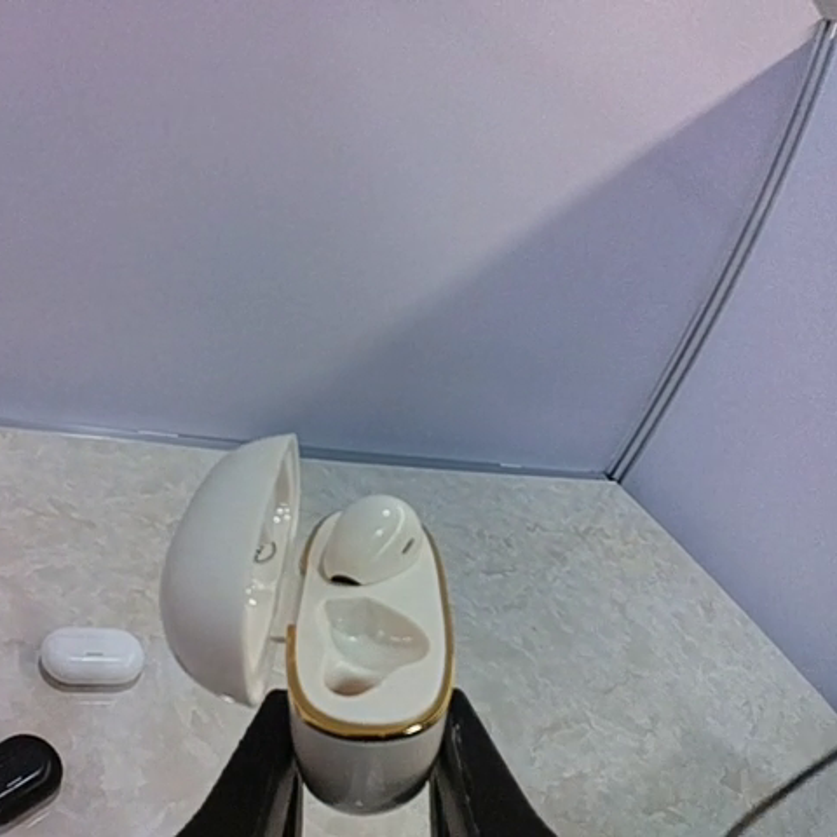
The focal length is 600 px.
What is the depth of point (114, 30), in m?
0.390
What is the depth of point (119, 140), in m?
0.444
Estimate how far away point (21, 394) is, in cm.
52.6
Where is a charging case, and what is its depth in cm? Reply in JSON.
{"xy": [370, 646], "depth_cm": 7.7}
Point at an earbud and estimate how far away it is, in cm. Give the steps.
Position in the image: (377, 536)
Endpoints: (333, 529), (416, 556)
Span in the image = √((416 - 333)² + (556 - 529)²) = 87 px
Real span ≈ 1.4 cm
Depth = focal length × real span / span in the image = 600 × 1.4 / 87 = 9.7 cm
